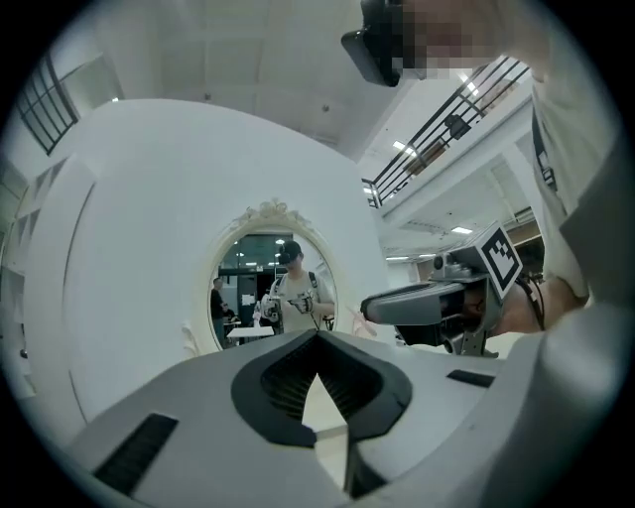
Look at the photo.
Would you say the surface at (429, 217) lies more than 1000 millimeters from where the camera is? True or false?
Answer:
True
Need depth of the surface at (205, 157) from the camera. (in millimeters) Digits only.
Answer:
528
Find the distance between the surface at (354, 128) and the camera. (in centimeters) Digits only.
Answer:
348.1
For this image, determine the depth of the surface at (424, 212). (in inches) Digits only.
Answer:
99.9
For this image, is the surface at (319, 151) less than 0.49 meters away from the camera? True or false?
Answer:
False
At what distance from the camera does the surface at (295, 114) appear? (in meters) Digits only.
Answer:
3.105
